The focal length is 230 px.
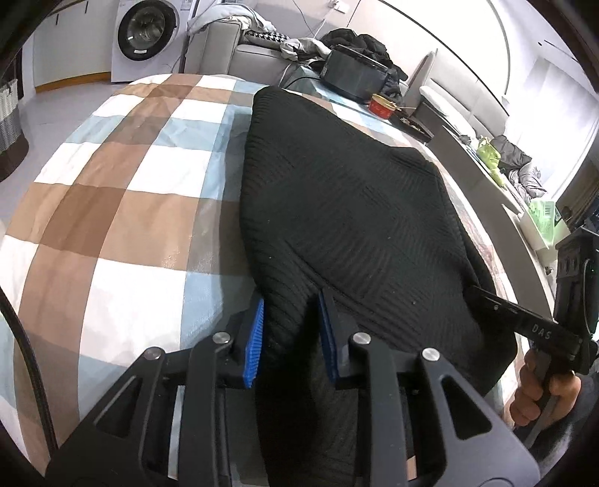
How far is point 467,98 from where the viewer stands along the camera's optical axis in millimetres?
2053

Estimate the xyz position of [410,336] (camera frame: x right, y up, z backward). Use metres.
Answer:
(0.087, -0.073, -0.146)

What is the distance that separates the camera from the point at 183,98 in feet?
0.959

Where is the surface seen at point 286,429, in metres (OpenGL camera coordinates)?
(-0.004, -0.107, -0.098)

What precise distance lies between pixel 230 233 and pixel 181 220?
0.042 metres

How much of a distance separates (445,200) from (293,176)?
212mm

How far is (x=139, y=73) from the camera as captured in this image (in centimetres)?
129.2

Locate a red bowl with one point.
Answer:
[381, 105]

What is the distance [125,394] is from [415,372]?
3.81 inches

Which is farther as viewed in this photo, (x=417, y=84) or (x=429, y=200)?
(x=417, y=84)

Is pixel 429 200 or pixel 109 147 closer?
pixel 109 147

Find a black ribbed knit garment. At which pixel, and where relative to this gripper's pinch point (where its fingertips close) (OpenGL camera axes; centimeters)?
(347, 209), offset (4.7, 6.0, -6.4)

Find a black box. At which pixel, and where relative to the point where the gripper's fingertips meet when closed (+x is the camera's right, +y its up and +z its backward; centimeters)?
(356, 73), offset (28.3, 77.6, -69.0)

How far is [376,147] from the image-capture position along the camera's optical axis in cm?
29.7

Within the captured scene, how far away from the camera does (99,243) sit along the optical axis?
13.1cm

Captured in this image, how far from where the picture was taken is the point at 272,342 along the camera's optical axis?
11.1 centimetres

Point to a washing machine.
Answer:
[146,33]

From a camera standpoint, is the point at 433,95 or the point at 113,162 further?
the point at 433,95

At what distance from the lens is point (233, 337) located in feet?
0.261

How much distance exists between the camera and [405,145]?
49.2cm

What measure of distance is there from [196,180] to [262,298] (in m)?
0.139
